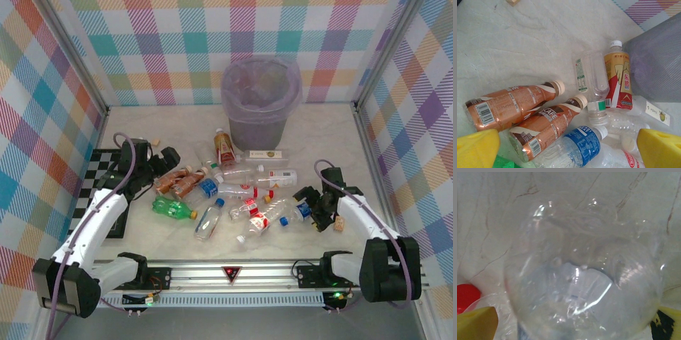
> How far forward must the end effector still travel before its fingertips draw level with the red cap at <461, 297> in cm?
5.2 centimeters.
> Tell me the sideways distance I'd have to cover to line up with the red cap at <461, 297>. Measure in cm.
Left 11.3 centimeters.
